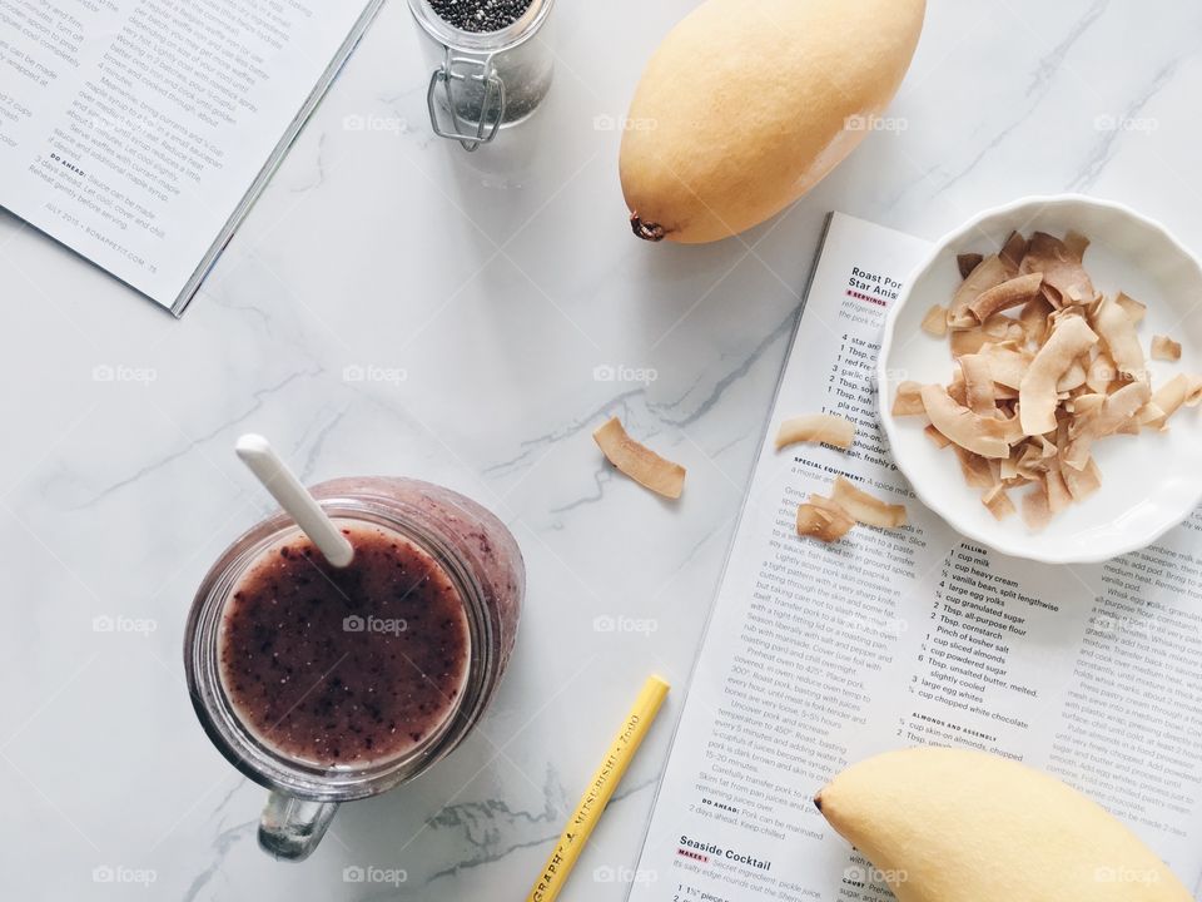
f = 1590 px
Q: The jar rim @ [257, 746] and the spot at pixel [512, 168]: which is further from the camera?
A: the spot at pixel [512, 168]
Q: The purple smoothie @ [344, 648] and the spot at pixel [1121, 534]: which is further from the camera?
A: the spot at pixel [1121, 534]
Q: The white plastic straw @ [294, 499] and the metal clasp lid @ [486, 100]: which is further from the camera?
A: the metal clasp lid
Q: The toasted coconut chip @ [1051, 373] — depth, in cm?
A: about 45.2cm
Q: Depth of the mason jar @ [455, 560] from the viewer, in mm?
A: about 398mm
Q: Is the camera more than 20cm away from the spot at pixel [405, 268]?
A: yep
